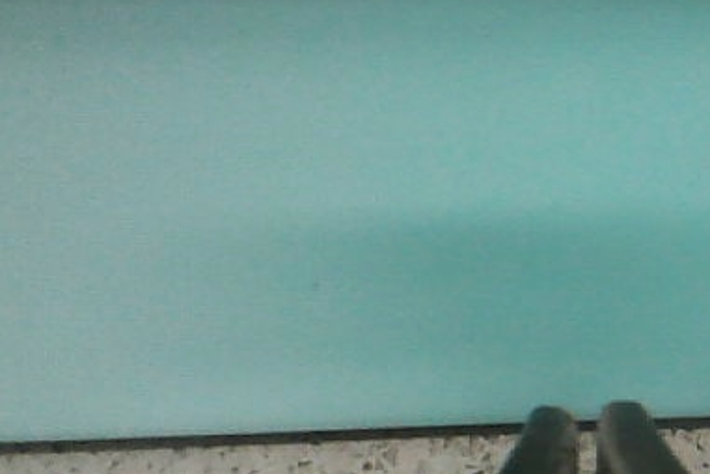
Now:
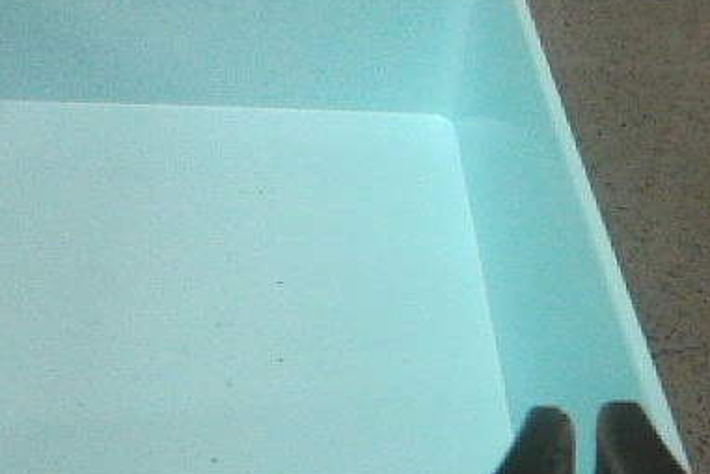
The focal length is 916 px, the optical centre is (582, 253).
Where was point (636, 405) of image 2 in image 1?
on the gripper
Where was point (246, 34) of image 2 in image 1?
out of view
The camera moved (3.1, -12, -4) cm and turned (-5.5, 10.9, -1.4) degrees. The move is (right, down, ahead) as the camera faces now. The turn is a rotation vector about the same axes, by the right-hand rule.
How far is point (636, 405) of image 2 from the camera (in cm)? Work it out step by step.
Same point in image 1: it moves with the camera, so can't triangulate
Estimated depth ≈ 11.2 cm
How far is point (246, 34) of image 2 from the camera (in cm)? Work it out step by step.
Same point in image 1: out of view, so can't triangulate
Estimated depth ≈ 40.0 cm
